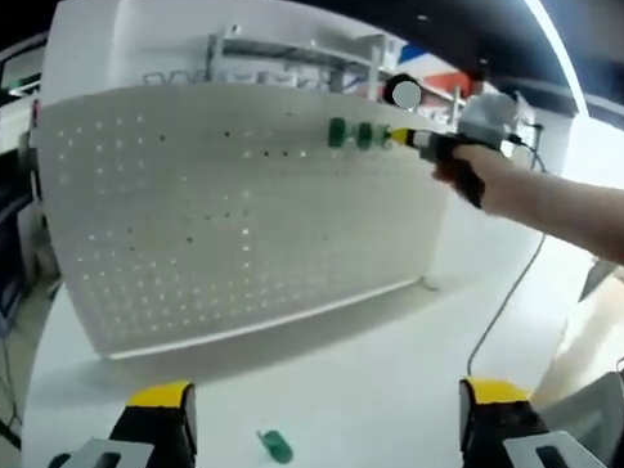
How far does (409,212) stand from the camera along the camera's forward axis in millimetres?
515

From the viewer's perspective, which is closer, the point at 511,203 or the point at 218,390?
the point at 511,203

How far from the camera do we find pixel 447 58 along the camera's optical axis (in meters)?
3.240

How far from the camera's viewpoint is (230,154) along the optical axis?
0.310 meters

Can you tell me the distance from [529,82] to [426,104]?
7.568ft

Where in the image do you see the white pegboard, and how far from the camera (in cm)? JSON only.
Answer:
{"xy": [218, 225], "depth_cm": 33.8}

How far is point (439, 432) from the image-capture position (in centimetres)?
26.1

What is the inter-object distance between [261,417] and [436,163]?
15.89 inches

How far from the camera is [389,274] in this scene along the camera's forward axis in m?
0.559

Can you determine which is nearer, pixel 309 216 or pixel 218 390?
pixel 218 390

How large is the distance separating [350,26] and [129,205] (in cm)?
353.5

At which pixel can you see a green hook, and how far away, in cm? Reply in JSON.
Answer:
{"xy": [274, 446], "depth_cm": 23.8}

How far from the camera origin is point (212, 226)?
13.18 inches

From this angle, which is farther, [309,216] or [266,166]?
[309,216]

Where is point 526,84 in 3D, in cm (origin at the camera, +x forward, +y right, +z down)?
(312.3, 366.2, -274.6)

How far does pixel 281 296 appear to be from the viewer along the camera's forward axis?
17.12 inches

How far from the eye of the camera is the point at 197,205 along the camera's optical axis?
12.33 inches

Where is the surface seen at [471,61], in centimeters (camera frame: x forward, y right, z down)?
(310.8, 241.8, -278.2)

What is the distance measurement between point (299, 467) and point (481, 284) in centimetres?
63.8
